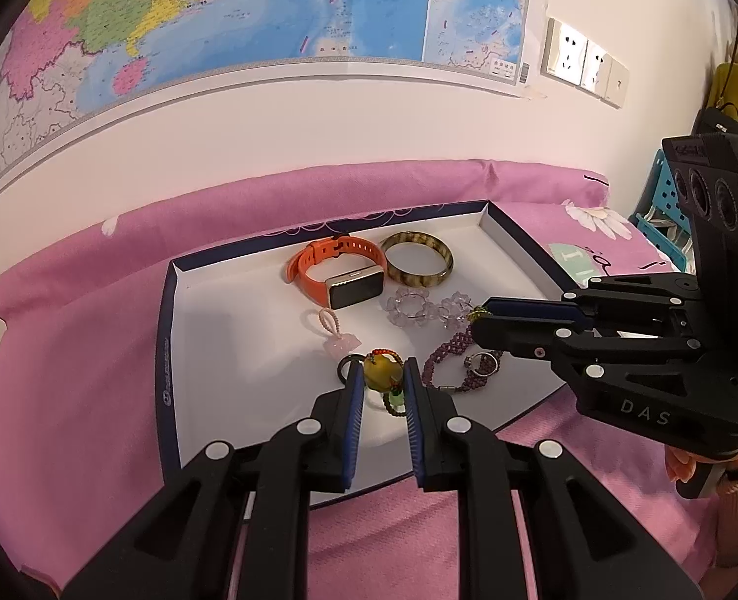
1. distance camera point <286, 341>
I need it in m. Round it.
About 0.19 m
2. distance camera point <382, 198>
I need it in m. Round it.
About 0.30 m
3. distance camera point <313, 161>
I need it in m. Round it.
About 0.27 m
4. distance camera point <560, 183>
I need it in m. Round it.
About 0.38 m
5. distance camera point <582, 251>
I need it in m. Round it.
About 0.27 m
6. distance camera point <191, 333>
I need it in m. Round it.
About 0.18 m
